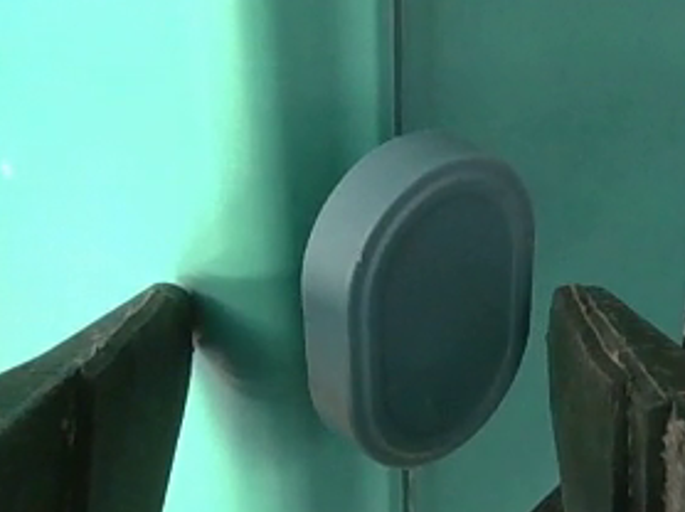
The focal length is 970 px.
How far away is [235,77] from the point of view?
0.127m

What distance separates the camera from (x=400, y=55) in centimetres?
14.1

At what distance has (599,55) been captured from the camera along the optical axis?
18.4 cm

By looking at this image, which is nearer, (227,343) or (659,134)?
(227,343)

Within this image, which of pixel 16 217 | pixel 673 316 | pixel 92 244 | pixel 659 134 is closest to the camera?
pixel 92 244

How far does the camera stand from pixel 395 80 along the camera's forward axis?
0.462ft

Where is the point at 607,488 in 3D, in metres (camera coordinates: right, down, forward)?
(0.030, 0.026, 0.109)

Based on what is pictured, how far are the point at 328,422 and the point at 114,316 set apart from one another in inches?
1.36

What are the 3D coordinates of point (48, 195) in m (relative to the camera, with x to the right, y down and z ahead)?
(-0.052, -0.011, 0.176)

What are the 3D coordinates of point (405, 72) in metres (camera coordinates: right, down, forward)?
(0.009, -0.027, 0.142)

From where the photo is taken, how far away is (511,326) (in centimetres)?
15.0

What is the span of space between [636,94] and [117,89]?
0.112 m

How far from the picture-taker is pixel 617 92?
0.637 ft

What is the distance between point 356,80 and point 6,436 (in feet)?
0.228

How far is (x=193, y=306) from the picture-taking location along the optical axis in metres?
0.152

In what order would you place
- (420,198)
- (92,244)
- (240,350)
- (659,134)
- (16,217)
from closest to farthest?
(420,198), (240,350), (92,244), (16,217), (659,134)

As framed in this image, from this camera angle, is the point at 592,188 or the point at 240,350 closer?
the point at 240,350

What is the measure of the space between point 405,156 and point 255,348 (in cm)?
3.8

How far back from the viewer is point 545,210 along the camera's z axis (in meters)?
0.186

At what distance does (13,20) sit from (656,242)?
0.507 feet

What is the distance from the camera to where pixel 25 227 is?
7.43 inches

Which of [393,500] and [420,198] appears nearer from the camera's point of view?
[420,198]
